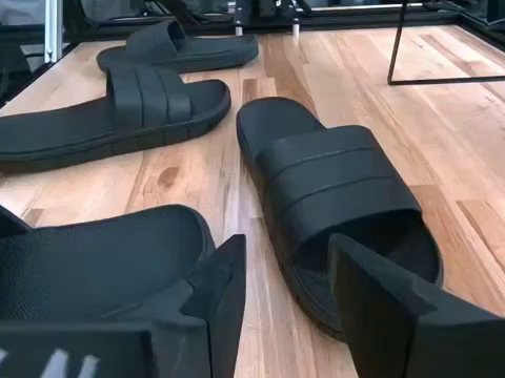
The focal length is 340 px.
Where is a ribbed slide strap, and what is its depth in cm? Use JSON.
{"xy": [148, 96], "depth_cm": 33.2}
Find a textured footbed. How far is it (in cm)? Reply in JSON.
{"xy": [68, 272], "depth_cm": 20.5}
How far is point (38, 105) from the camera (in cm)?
45.0
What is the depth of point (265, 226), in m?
0.26
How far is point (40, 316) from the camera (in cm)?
18.4
